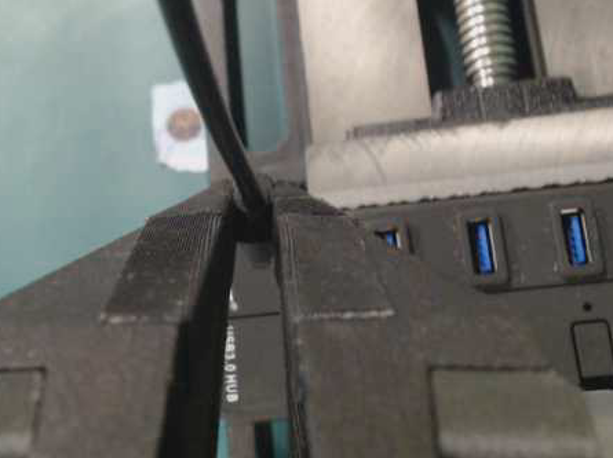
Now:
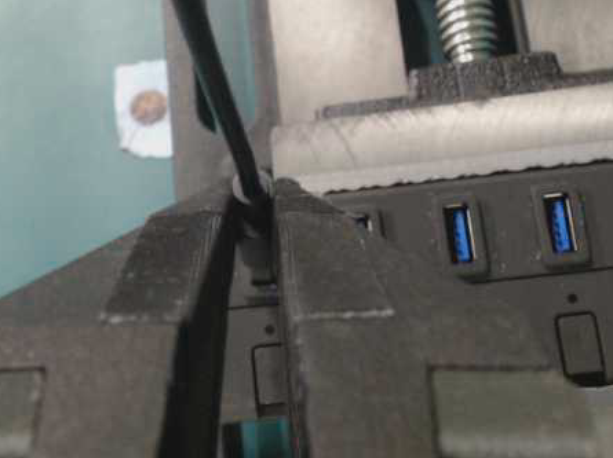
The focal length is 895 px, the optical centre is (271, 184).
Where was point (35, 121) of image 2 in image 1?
[76, 137]
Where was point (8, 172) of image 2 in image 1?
[51, 185]
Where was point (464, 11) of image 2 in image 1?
[486, 38]
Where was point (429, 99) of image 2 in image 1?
[452, 120]
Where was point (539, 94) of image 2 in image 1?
[556, 116]
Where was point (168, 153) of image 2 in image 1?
[203, 167]
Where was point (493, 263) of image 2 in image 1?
[514, 274]
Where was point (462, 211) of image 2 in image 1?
[484, 225]
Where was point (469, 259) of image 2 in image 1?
[490, 270]
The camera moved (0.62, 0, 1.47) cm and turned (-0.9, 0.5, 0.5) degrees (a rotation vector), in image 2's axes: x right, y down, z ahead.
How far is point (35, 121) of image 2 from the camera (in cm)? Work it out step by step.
Same point in image 1: (76, 137)
Lens distortion: small
Corrected for the turn = (76, 137) rotated by (0.9, -0.5, -0.5) degrees = (67, 125)
Shift in x = 67 − 35 = 32 px
Pixels from centre = 67 − 271 = -204 px
Depth = (focal length × move right − pixels from centre × move ahead) / shift = (895 × 0.62 − (-204) × 1.47) / 32 = (554.9 − (-299.88)) / 32 = 854.78 / 32 = 26.7 cm
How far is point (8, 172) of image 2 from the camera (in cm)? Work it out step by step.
Same point in image 1: (51, 185)
Lens distortion: small
Corrected for the turn = (51, 185) rotated by (0.9, -0.5, -0.5) degrees = (43, 173)
Shift in x = 43 − 8 = 35 px
Pixels from centre = 43 − 271 = -228 px
Depth = (focal length × move right − pixels from centre × move ahead) / shift = (895 × 0.62 − (-228) × 1.47) / 35 = (554.9 − (-335.16)) / 35 = 890.06 / 35 = 25.4 cm
